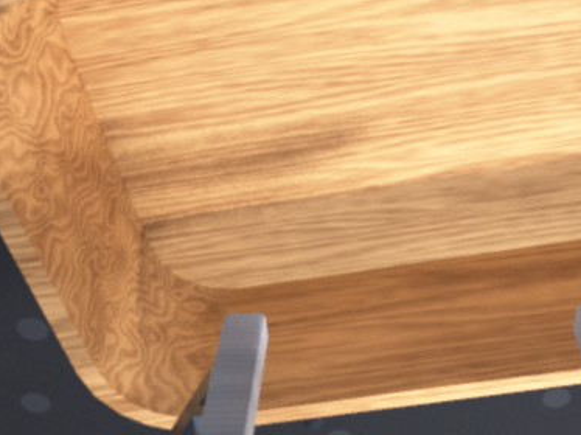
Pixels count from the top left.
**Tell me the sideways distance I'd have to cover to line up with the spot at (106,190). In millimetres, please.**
It's 103 millimetres to the left.

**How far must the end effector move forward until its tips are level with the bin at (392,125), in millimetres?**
The bin is 106 millimetres ahead.

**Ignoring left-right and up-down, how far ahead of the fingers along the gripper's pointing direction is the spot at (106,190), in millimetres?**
The spot at (106,190): 90 millimetres.

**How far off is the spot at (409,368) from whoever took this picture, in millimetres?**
I'd say 226 millimetres.

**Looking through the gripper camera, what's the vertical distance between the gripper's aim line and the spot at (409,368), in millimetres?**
Roughly 76 millimetres down.

